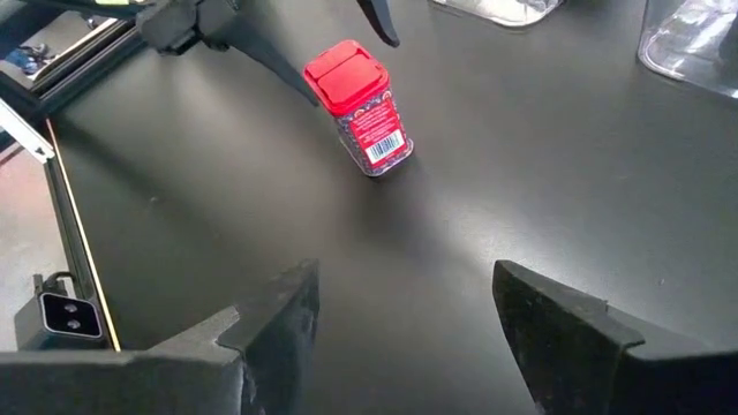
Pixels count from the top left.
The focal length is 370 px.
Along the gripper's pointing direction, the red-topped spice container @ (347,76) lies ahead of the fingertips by 0.180 m.
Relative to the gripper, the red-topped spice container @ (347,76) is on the left.
